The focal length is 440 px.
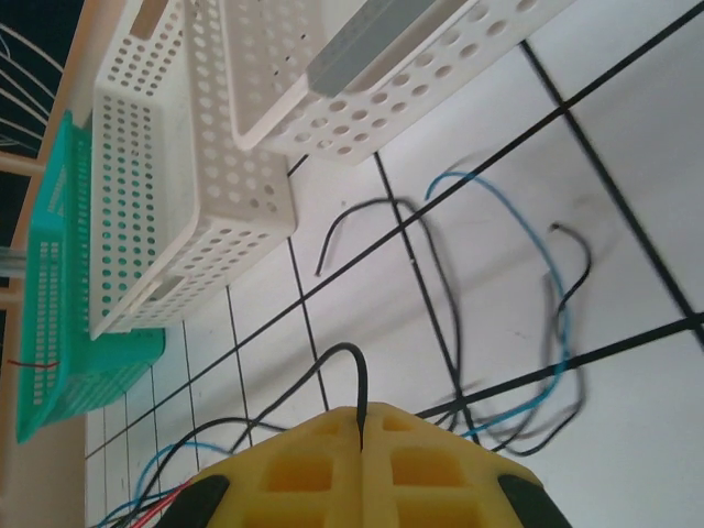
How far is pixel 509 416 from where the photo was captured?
0.191 meters

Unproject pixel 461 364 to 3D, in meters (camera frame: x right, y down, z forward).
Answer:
(0.054, 0.047, 0.212)

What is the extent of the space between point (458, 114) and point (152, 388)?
17.96 inches

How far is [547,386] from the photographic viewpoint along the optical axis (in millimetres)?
181

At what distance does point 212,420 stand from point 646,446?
0.337 meters

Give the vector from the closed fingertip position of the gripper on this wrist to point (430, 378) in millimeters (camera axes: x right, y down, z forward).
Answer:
(39, 22, 131)

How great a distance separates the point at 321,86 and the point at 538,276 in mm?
124

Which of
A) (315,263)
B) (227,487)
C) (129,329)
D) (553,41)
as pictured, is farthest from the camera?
(129,329)

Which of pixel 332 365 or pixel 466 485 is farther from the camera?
pixel 332 365

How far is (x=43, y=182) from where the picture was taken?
615 millimetres

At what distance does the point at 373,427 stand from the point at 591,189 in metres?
0.148

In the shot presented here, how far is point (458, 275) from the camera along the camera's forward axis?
218mm

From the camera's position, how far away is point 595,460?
0.539 ft

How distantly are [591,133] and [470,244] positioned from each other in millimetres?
70

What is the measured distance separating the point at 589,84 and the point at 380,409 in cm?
17.0

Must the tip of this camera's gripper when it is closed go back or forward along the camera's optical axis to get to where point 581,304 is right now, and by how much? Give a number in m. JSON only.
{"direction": "forward", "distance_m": 0.081}

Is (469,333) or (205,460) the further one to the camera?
(205,460)

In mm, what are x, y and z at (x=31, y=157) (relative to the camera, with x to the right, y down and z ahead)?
(-475, -164, 638)

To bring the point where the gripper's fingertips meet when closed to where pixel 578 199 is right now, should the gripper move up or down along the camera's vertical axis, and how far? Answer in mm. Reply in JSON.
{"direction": "up", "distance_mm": 63}

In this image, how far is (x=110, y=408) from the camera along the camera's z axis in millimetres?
615

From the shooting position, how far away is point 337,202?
0.293m

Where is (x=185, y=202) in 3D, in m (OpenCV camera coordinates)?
(-0.185, -0.073, 0.482)

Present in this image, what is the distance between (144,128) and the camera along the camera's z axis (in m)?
0.551

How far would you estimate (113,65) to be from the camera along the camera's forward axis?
0.513 m

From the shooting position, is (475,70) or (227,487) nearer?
(227,487)

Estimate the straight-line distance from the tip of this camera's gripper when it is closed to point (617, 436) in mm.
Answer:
121

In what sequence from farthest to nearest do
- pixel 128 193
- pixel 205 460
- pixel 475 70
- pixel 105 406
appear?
pixel 105 406 > pixel 128 193 > pixel 205 460 > pixel 475 70
